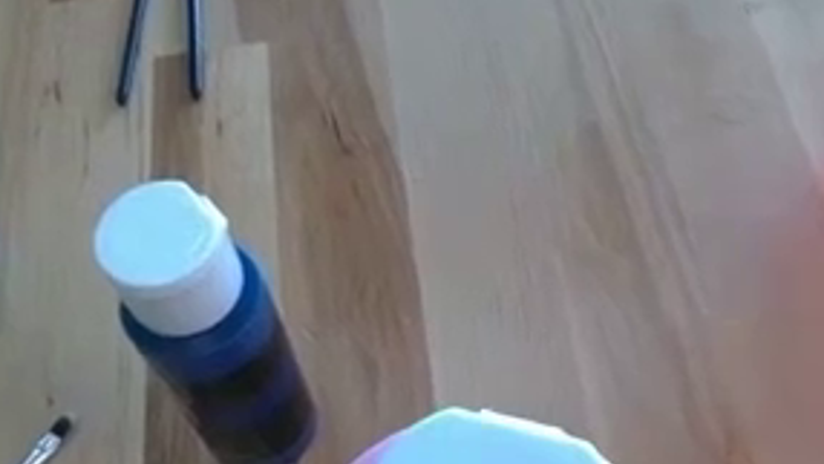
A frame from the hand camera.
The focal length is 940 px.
Input: In this wrist photo, which way must the tiny blue bottle near (200, 321) be shifted sideways to sit at the horizontal centre?
[a] right
[b] left
Output: a
Input: I'm curious, is the tiny blue bottle near (200, 321) wider than 60 millimetres?
[a] No
[b] Yes
Output: a
